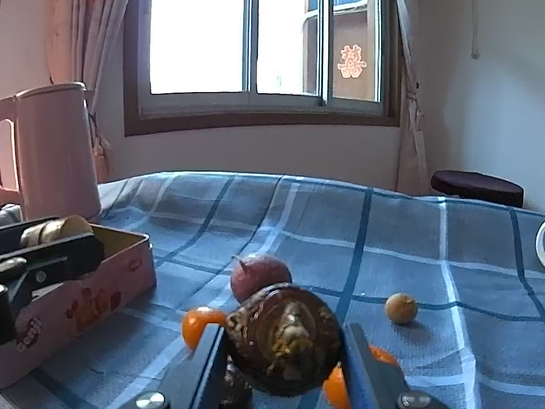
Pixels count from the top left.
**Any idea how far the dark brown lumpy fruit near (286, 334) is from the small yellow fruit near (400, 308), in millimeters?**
193 millimeters.

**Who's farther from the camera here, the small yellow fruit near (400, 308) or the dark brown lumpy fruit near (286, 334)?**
The small yellow fruit.

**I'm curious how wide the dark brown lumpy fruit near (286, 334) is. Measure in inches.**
1.4 inches.

